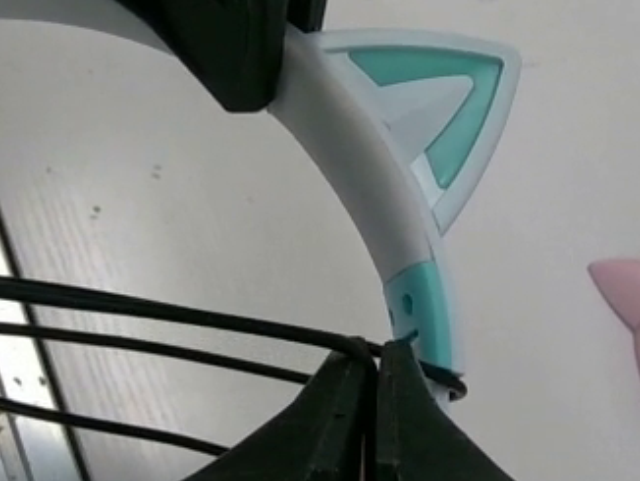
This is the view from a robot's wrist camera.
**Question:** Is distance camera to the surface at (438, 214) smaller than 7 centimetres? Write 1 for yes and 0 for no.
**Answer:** 0

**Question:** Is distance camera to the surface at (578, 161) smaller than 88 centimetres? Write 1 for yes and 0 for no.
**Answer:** 1

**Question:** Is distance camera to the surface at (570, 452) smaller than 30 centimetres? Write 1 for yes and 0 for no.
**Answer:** 0

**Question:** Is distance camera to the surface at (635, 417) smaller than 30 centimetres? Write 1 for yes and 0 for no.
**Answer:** 0

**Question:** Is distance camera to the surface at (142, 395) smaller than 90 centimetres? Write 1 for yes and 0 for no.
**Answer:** 1

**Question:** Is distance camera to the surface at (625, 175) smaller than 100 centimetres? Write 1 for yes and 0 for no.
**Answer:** 1

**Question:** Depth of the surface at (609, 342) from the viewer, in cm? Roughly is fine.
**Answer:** 48 centimetres

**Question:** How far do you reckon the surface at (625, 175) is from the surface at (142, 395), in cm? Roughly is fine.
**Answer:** 37 centimetres

